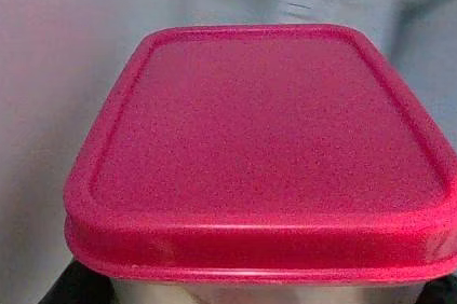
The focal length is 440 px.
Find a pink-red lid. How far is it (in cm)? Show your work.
Pixel: (267, 164)
Endpoints: (79, 154), (455, 154)
Apparent span = 455 - 79 = 376 px
Real span: about 6.0 cm
Distance from the camera = focal length * real span / apparent span = 440 * 6.0 / 376 = 7.0 cm
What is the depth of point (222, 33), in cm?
11.1
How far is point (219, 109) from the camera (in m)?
0.08
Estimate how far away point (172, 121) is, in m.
0.08
